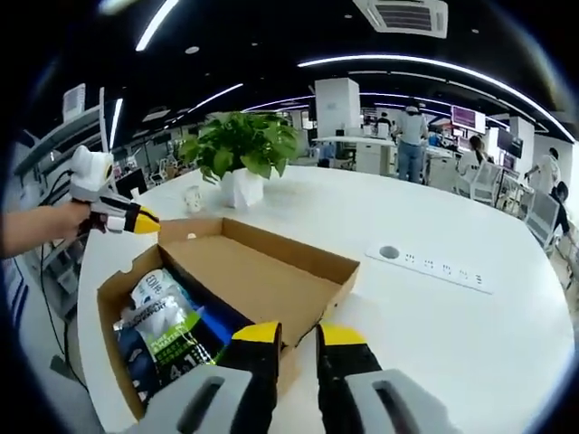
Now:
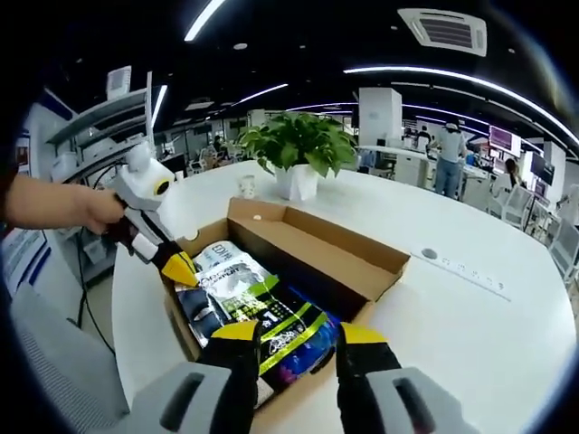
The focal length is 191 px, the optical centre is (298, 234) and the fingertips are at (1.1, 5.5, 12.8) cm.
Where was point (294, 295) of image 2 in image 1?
[214, 336]
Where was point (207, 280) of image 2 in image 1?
[138, 318]
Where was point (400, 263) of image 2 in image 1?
[348, 272]
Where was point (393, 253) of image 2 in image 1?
[339, 261]
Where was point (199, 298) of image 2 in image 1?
[133, 337]
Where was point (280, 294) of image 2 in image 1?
[199, 334]
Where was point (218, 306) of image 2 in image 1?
[146, 348]
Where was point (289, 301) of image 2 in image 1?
[207, 343]
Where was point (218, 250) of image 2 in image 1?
[151, 281]
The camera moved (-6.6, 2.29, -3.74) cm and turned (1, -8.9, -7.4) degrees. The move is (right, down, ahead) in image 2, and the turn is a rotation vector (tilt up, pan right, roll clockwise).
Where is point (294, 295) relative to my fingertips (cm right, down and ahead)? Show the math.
In image 1: (214, 336)
Lens distortion: too large to triangulate
Depth by eye ≈ 20.7 cm
Right of the camera ≈ -0.4 cm
Down from the camera ≈ 6.9 cm
From the fingertips = (right, down, depth) - fingertips = (-0.4, 6.9, 20.7) - (1.1, 5.5, 12.8) = (-1.5, 1.4, 7.9) cm
Between the fingers? no
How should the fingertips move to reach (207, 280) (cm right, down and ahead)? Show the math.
In image 1: (138, 318)
Lens distortion: too large to triangulate
Depth by eye ≈ 22.2 cm
Right of the camera ≈ -11.7 cm
Down from the camera ≈ 5.9 cm
From the fingertips = (right, down, depth) - fingertips = (-11.7, 5.9, 22.2) - (1.1, 5.5, 12.8) = (-12.8, 0.4, 9.4) cm
Between the fingers? no
